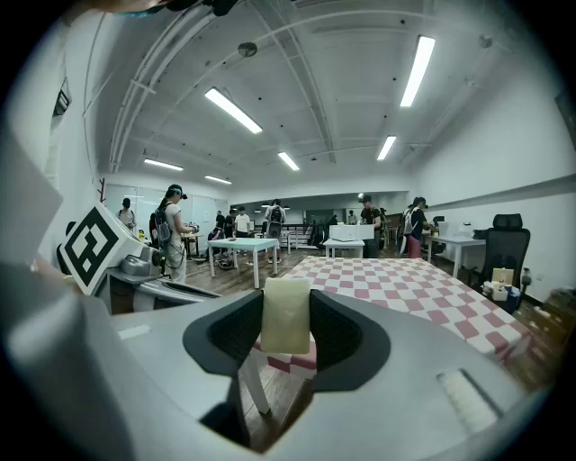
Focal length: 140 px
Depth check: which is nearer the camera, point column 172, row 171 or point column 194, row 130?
point column 194, row 130
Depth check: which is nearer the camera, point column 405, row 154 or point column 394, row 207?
point column 405, row 154
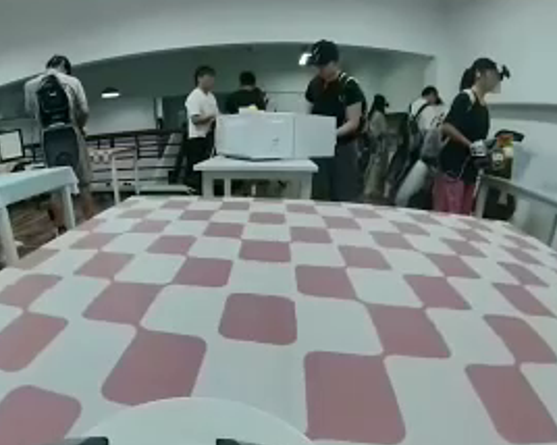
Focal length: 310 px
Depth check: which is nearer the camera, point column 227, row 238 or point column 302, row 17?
point column 227, row 238
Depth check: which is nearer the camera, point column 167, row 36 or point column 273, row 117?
point column 273, row 117
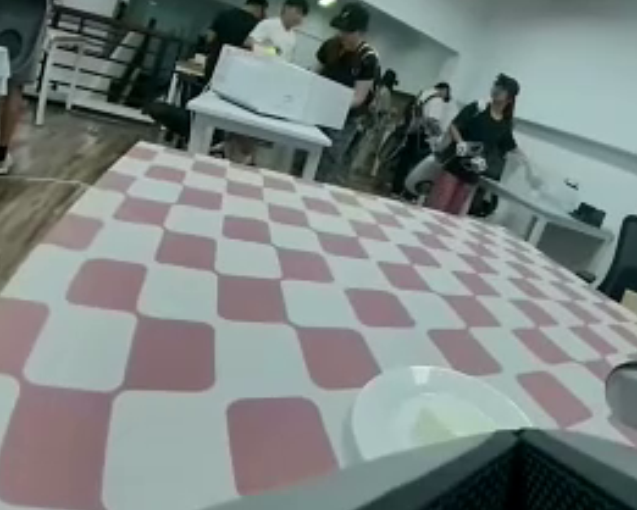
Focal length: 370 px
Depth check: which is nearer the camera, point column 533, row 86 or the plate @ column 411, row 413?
plate @ column 411, row 413
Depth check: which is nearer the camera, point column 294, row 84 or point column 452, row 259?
point column 452, row 259
